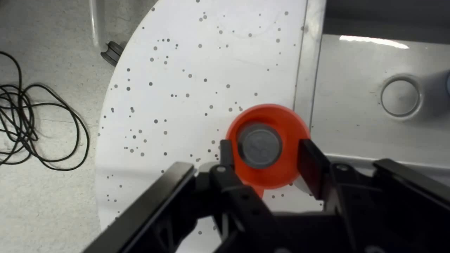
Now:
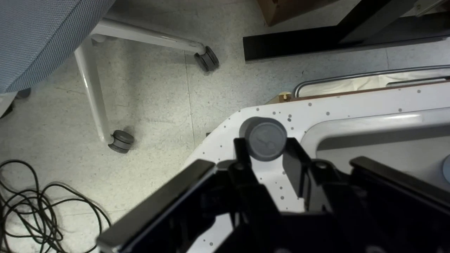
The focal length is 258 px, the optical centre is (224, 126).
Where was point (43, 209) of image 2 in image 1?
[22, 107]
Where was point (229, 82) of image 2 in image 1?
hidden
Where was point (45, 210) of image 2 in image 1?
[24, 109]
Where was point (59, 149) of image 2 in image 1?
[49, 50]
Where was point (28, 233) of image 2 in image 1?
[2, 127]
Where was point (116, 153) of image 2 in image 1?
[108, 66]
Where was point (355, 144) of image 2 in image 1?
[362, 35]
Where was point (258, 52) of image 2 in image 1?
out of view
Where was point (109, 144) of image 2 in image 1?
[102, 53]
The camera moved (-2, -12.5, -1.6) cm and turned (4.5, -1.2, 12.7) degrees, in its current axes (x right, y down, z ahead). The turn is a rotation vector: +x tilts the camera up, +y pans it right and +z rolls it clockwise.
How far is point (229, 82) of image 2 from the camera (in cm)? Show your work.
Same point in image 1: hidden, so can't triangulate
Depth: about 80.5 cm
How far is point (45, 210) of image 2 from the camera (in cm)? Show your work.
Same point in image 1: (24, 109)
Lens distortion: small
With the camera's turn undone = (24, 109) rotated by (-4.5, 1.2, -12.7) degrees = (35, 173)
Disparity in y = 173 - 210 = -37 px
Pixels from centre = 173 - 126 = 47 px
Depth = (focal length * move down - pixels from centre * move ahead) / disparity = (258 * (-12.5) - 47 * (-1.6)) / (-37) = (-3225 - (-75.2)) / (-37) = -3149.8 / (-37) = 85.1 cm
